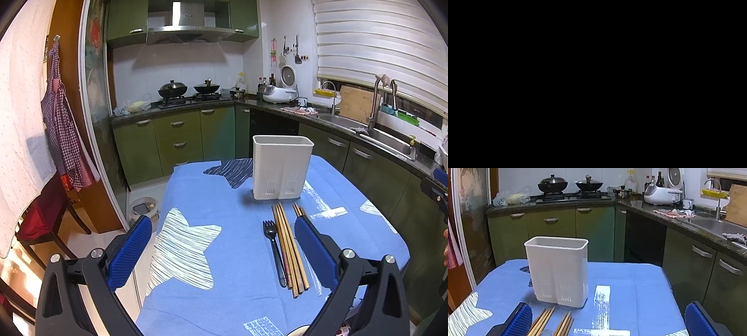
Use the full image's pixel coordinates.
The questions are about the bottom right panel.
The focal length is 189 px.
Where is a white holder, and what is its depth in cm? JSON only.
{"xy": [559, 272], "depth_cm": 41.2}
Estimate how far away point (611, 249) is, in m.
2.041
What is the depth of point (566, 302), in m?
0.447
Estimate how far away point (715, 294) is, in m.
0.728
